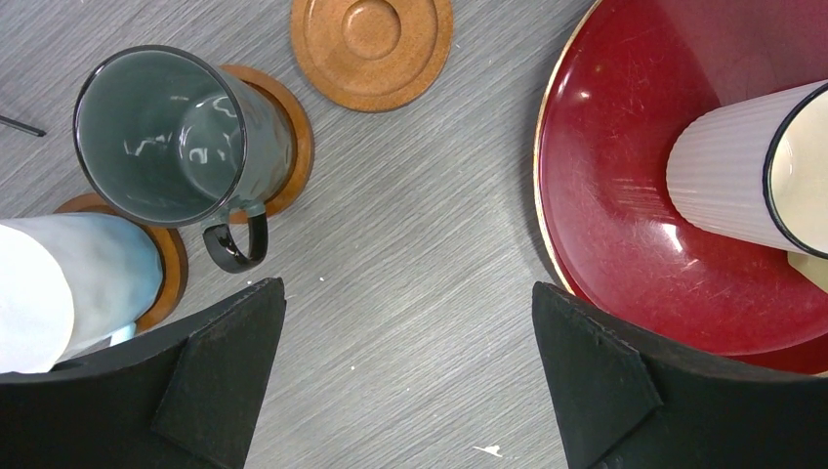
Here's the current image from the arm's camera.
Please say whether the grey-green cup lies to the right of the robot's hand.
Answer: no
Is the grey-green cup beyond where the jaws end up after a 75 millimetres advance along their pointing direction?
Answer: yes
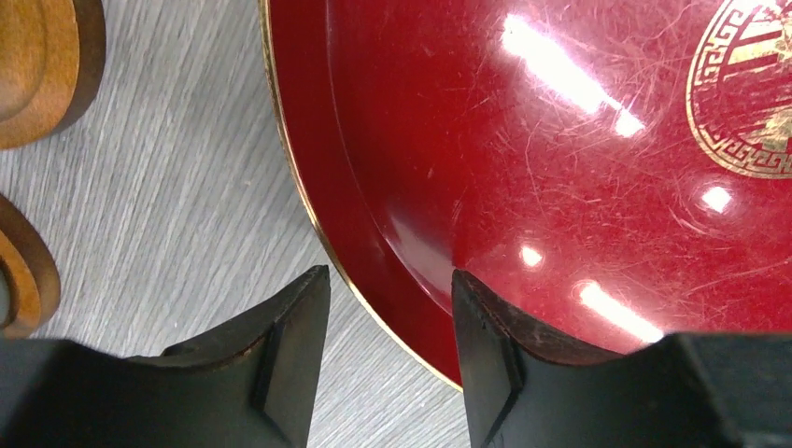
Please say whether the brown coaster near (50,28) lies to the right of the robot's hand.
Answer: no
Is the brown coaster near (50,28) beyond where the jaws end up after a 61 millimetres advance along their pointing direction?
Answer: no
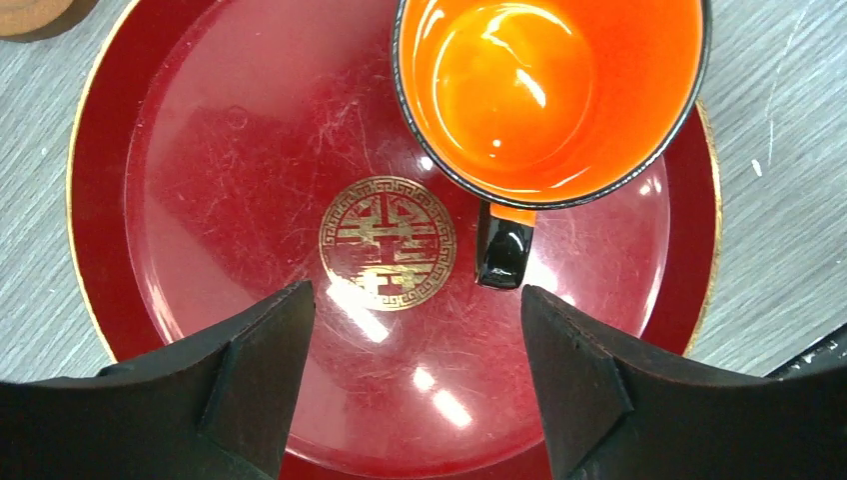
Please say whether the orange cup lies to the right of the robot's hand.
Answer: yes
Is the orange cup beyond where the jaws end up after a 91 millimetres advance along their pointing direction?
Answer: no
